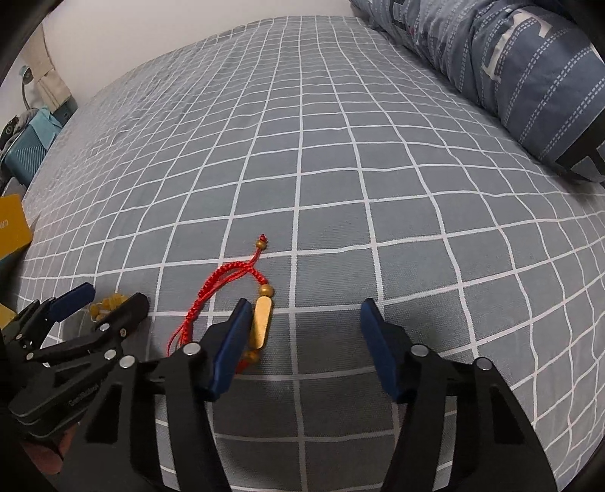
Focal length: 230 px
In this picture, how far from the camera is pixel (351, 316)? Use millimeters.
It's 119 millimeters away.
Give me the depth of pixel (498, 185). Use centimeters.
Roughly 15.4 centimeters.
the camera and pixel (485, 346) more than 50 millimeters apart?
Yes.
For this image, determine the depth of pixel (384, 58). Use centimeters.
Depth: 37.2 centimeters.
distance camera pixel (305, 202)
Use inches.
It's roughly 6.5 inches from the lens.
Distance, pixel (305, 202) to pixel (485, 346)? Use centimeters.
I'd say 15.2 centimeters.
